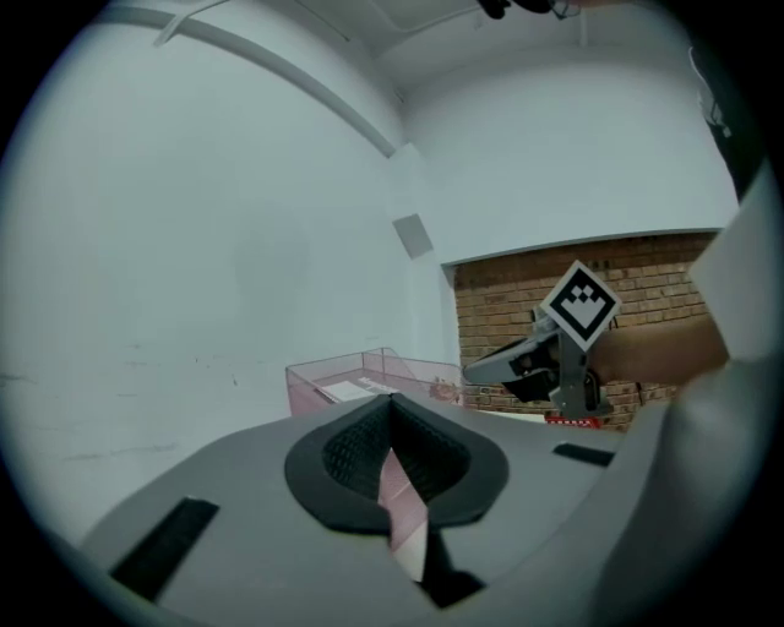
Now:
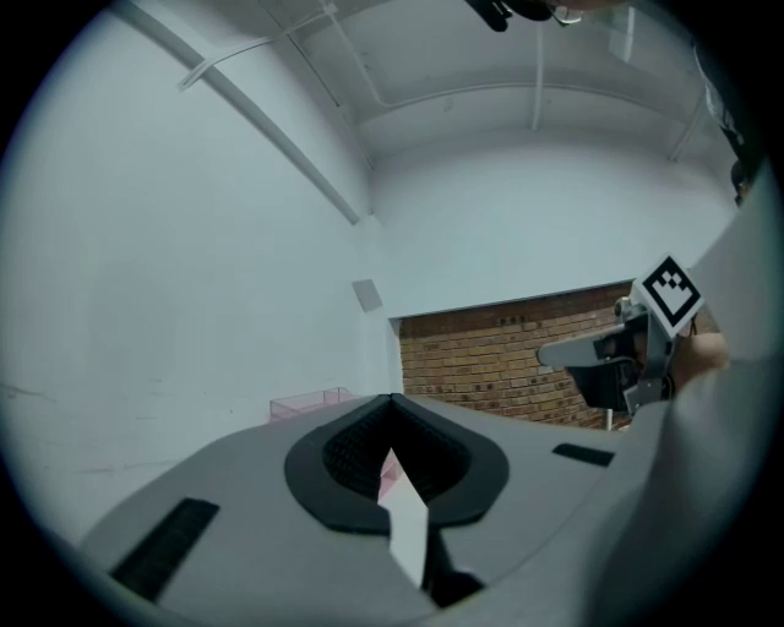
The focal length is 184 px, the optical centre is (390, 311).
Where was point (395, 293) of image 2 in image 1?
[447, 232]
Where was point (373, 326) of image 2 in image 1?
[422, 274]
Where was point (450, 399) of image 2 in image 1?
hidden
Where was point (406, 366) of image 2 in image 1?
[463, 323]
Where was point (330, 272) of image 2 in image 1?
[364, 208]
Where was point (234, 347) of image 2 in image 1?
[236, 297]
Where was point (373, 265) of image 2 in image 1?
[417, 198]
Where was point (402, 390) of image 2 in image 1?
[458, 351]
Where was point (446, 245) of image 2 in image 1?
[507, 170]
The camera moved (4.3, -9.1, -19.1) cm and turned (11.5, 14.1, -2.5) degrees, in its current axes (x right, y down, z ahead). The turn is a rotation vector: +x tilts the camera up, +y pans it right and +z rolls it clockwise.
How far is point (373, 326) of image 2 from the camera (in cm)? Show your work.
Same point in image 1: (422, 274)
Lens distortion: small
Without the rotation = (422, 274) rotated by (-11.5, -14.1, 2.5) degrees = (377, 312)
Disparity in y = 312 − 326 = -14 px
Pixels from centre = 312 − 311 = 1 px
Depth = (focal length × move down − pixels from centre × move ahead) ÷ disparity = (184 × (-9.1) − 1 × (-19.1)) ÷ (-14) = (-1674.4 − (-19.1)) ÷ (-14) = -1655.3 ÷ (-14) = 118.2 cm
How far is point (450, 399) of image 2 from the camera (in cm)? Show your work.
Same point in image 1: hidden, so can't triangulate
Depth by eye ≈ 108.3 cm
